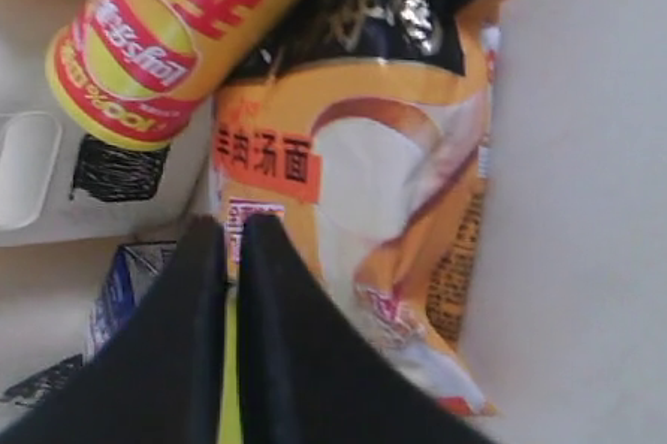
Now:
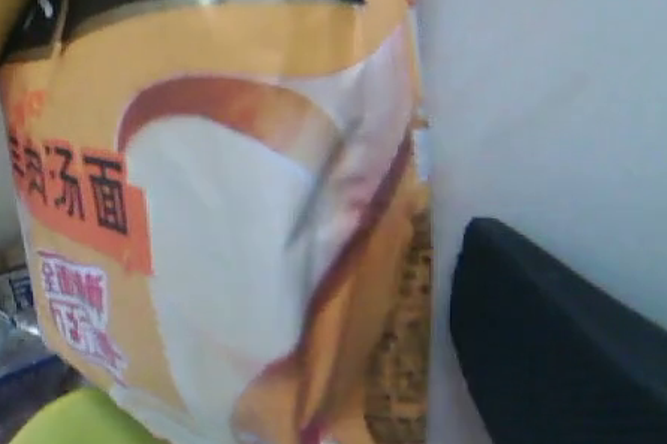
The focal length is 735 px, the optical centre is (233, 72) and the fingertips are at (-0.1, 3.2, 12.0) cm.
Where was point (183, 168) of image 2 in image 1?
[352, 139]
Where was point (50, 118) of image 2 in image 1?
[262, 117]
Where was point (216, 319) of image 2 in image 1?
[356, 220]
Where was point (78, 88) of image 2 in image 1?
[286, 101]
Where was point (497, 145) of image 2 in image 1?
[526, 159]
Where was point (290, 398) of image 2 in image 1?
[392, 261]
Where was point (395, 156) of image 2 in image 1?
[467, 155]
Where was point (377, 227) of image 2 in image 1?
[451, 191]
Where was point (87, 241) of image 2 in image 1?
[274, 188]
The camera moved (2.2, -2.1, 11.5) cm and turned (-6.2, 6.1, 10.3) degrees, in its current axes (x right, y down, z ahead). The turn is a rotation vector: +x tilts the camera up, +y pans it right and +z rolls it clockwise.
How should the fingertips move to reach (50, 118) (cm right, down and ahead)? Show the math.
Match in image 1: (262, 117)
Lens distortion: small
With the camera's turn undone = (262, 117) rotated by (6.2, -6.1, -10.3) degrees = (184, 39)
Shift in x = 184 - 50 = 134 px
Pixels from centre = 184 - 233 = -49 px
Depth = (focal length * move right - pixels from centre * move ahead) / shift = (735 * 2.2 - (-49) * 11.5) / 134 = (1617 - (-563.5)) / 134 = 2180.5 / 134 = 16.3 cm
Right of the camera = (x - centre x) * depth / focal length = (50 - 233) * 16.3 / 735 = -4.1 cm
Down from the camera = (y - centre y) * depth / focal length = (118 - 72) * 16.3 / 735 = 1.0 cm
From the fingertips = (right, down, depth) - fingertips = (-4.1, 1.0, 16.3) - (-0.1, 3.2, 12.0) = (-4.0, -2.2, 4.3) cm
Between the fingers? no
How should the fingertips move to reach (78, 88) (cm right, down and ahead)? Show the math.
Match in image 1: (286, 101)
Lens distortion: small
With the camera's turn undone = (286, 101) rotated by (6.2, -6.1, -10.3) degrees = (205, 19)
Shift in x = 205 - 78 = 127 px
Pixels from centre = 205 - 233 = -28 px
Depth = (focal length * move right - pixels from centre * move ahead) / shift = (735 * 2.2 - (-28) * 11.5) / 127 = (1617 - (-322)) / 127 = 1939 / 127 = 15.3 cm
Right of the camera = (x - centre x) * depth / focal length = (78 - 233) * 15.3 / 735 = -3.2 cm
Down from the camera = (y - centre y) * depth / focal length = (88 - 72) * 15.3 / 735 = 0.3 cm
From the fingertips = (right, down, depth) - fingertips = (-3.2, 0.3, 15.3) - (-0.1, 3.2, 12.0) = (-3.1, -2.9, 3.3) cm
Between the fingers? no
